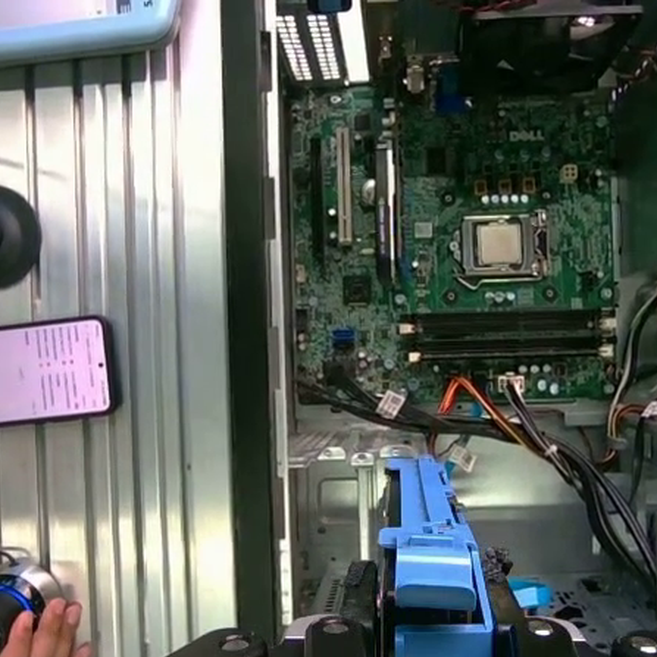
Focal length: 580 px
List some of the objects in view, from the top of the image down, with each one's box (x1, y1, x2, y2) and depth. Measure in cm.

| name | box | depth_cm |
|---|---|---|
| black computer fan | [457, 0, 642, 96] | 33.3 |
| green motherboard | [290, 88, 616, 403] | 44.3 |
| silver computer processor | [475, 222, 523, 268] | 43.8 |
| blue plastic drive bracket | [379, 457, 478, 610] | 14.1 |

